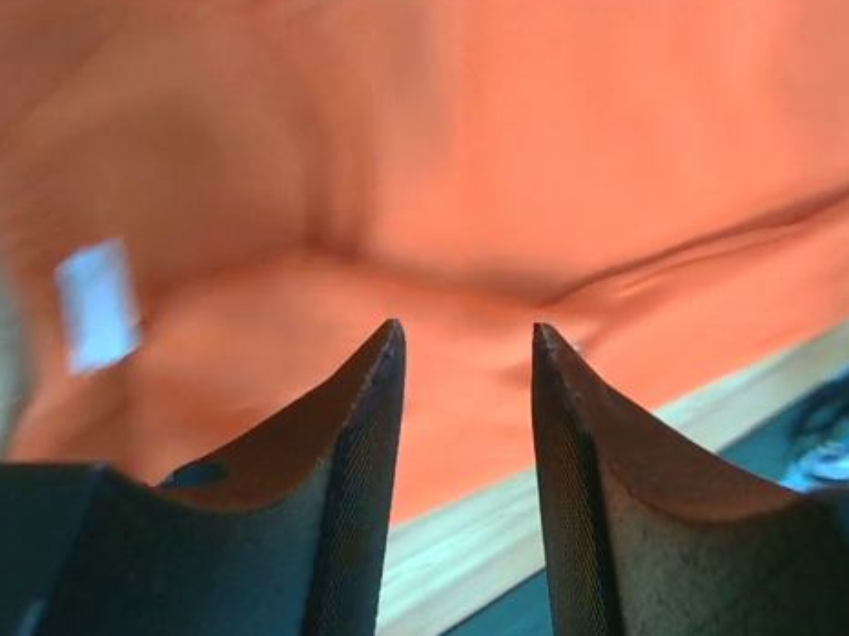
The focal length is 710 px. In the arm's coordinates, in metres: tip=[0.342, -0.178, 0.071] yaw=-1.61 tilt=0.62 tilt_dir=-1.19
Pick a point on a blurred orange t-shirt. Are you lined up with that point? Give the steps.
Blurred orange t-shirt: pixel (603, 39)
Going straight down, the gripper lands at: (346, 210)
Error right in the image ≈ 0.087 m
Error up in the image ≈ 0.029 m
Image right, in the arm's axes = (cos(yaw), sin(yaw)) = (cos(-1.61), sin(-1.61)) = (-0.039, -0.999)
Image up, in the arm's axes = (-sin(yaw), cos(yaw)) = (0.999, -0.039)
Move = error right · image right + error up · image up = 0.087 · (-0.039, -0.999) + 0.029 · (0.999, -0.039) = (0.026, -0.088) m
Target = tip + move = (0.342, -0.178) + (0.026, -0.088) = (0.368, -0.266) m
Length of the move = √(0.026² + (-0.088)²) = 0.092 m
Lined up (within 0.02 m)? 0.092 ≥ 0.02, so no
